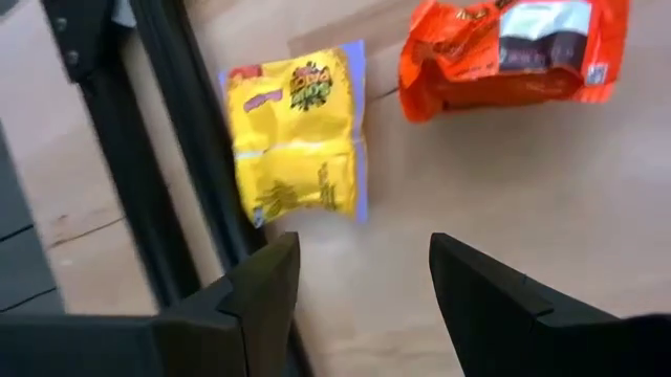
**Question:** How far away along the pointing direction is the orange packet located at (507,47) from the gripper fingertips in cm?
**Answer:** ~3.4 centimetres

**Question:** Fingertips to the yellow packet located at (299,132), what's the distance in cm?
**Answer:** ~8.2 centimetres

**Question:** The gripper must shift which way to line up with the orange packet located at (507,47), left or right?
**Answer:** right

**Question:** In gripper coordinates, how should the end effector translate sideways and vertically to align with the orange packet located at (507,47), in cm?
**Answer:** right by 5.0 centimetres; up by 6.3 centimetres

